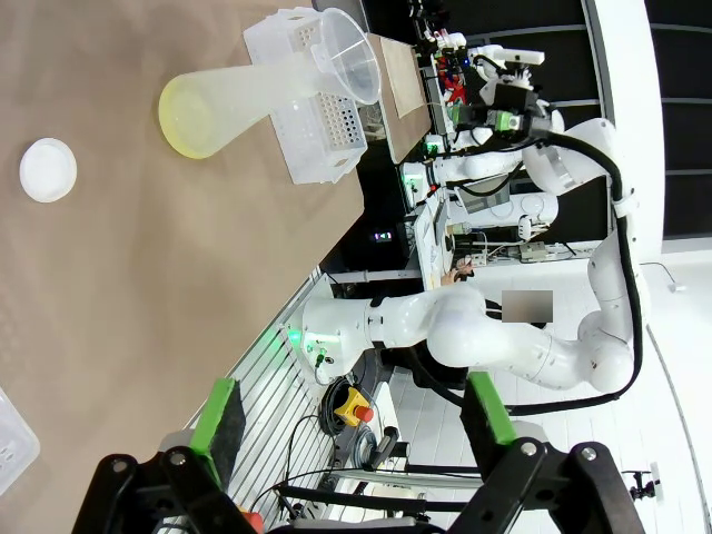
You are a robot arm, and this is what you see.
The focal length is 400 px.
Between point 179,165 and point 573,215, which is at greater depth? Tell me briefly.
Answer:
That's point 573,215.
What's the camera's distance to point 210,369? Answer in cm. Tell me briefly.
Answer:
Point 210,369 sits about 43.4 cm away.
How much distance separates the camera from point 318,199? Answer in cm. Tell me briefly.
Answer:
72.8 cm or so.
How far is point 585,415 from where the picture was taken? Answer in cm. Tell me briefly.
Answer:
248.8 cm, roughly.
